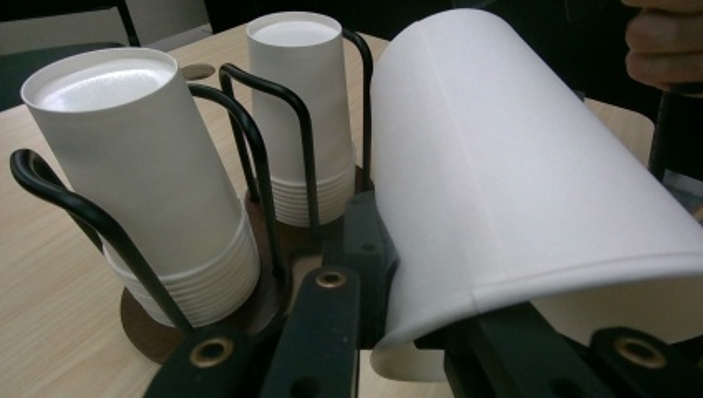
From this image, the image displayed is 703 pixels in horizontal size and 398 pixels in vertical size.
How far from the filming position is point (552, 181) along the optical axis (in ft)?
0.220

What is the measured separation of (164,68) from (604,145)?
156 mm

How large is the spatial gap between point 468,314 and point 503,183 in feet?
0.086

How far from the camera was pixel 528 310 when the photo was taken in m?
0.061

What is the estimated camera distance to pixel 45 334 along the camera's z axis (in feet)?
0.720

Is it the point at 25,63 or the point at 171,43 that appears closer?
the point at 25,63

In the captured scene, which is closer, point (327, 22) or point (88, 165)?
point (88, 165)

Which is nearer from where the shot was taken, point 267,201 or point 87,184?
point 87,184

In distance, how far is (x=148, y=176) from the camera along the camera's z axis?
0.143 m

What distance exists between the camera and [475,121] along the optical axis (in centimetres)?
8.2

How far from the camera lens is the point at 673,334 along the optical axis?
3.78 inches

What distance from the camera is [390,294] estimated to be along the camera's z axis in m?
0.080

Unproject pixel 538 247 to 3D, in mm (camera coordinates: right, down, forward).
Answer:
(32, 8, 60)

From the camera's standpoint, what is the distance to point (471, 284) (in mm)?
62

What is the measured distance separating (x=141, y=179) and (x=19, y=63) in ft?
3.750

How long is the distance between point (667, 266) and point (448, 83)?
0.201 feet

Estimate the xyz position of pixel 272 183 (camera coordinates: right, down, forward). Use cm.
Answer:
(-5.3, -1.0, 24.6)

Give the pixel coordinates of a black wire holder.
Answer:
(251, 140)
